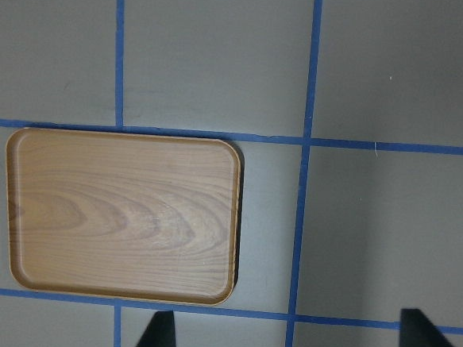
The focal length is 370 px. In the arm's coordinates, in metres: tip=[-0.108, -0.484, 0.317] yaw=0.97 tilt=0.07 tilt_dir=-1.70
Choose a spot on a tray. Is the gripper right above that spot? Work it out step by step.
Tray: at (119, 214)
Where the gripper would land: (280, 196)
Error right in the picture: about -0.217 m
Error up in the picture: about -0.024 m
Picture right, in the arm's axes = (cos(yaw), sin(yaw)) = (cos(0.97), sin(0.97)) = (0.565, 0.825)
Picture up, in the arm's axes = (-sin(yaw), cos(yaw)) = (-0.825, 0.565)
Move = error right * picture right + error up * picture up = -0.217 * (0.565, 0.825) + (-0.024) * (-0.825, 0.565) = (-0.103, -0.193) m
New position = tip + move = (-0.108, -0.484) + (-0.103, -0.193) = (-0.211, -0.677) m
Distance to move = sqrt((-0.103)^2 + (-0.193)^2) = 0.219 m
Lined up (within 0.02 m)? 0.219 >= 0.02, so no
